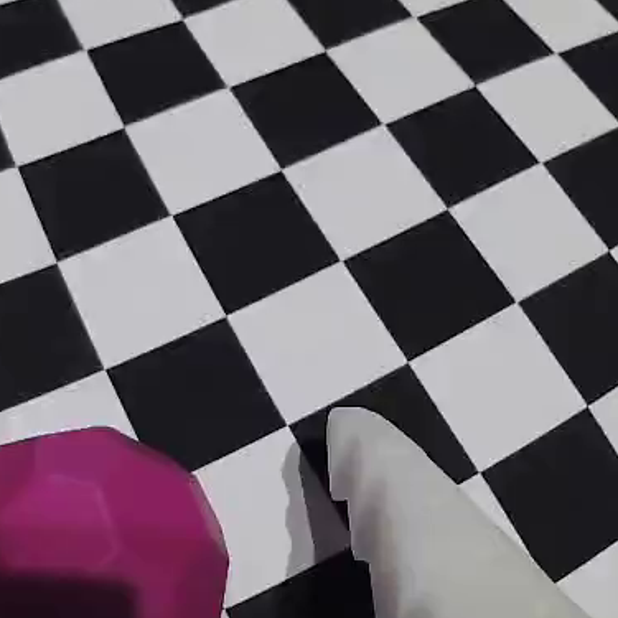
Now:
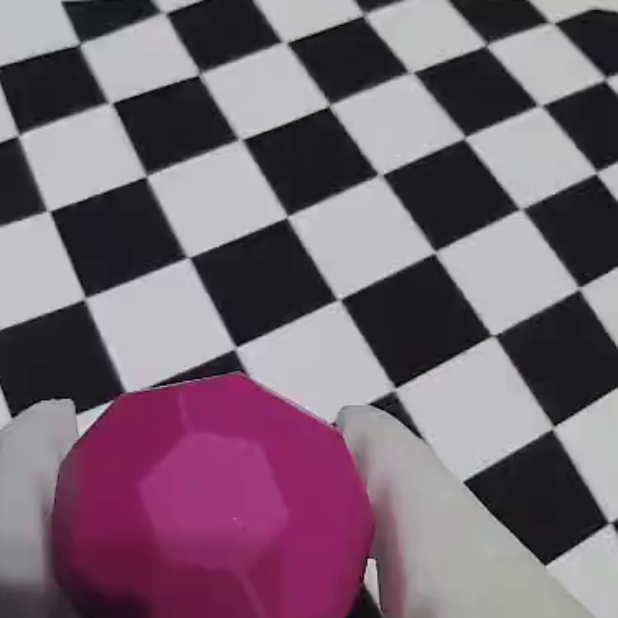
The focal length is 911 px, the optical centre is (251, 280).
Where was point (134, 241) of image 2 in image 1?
[111, 198]
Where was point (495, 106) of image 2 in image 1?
[507, 52]
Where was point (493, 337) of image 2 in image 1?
[516, 303]
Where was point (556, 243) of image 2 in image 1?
[580, 200]
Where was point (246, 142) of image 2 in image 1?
[234, 90]
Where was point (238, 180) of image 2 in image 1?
[225, 131]
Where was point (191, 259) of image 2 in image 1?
[174, 217]
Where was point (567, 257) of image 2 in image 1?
[593, 216]
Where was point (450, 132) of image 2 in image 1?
[459, 80]
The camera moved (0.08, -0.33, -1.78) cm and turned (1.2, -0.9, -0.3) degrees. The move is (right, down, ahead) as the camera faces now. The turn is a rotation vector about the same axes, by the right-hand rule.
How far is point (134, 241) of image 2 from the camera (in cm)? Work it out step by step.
Same point in image 1: (111, 198)
Lens distortion: small
With the camera's turn undone = (111, 198) rotated by (-1.2, 0.9, 0.3) degrees = (126, 217)
Parallax in y = 217 − 241 = -24 px
Pixels from centre = 217 − 280 = -63 px
Depth = (focal length × move down − pixels from centre × move ahead) ÷ parallax = (911 × (-0.33) − (-63) × (-1.78)) ÷ (-24) = (-300.63 − 112.14) ÷ (-24) = -412.77 ÷ (-24) = 17.2 cm
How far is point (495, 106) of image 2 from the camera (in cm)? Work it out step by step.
Same point in image 1: (507, 52)
Lens distortion: too large to triangulate
Depth ≈ 18.0 cm
